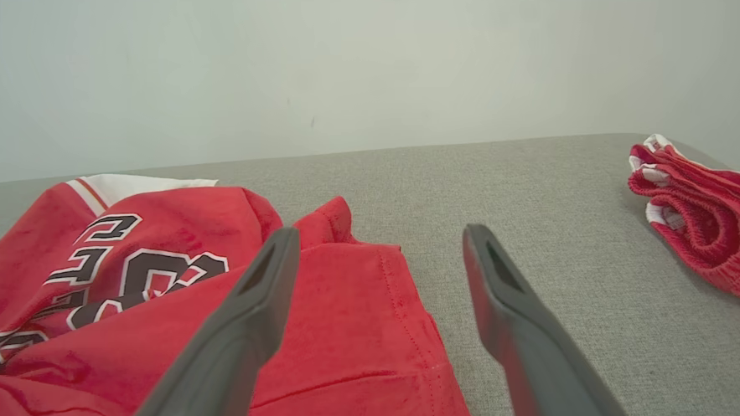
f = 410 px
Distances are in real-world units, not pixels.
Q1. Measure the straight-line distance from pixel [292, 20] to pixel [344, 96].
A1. 128 mm

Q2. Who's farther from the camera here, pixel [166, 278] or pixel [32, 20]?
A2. pixel [32, 20]

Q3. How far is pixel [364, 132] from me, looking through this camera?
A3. 676 mm

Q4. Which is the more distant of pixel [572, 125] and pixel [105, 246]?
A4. pixel [572, 125]

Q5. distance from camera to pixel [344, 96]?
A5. 653 mm

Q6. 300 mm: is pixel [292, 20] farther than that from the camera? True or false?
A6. true

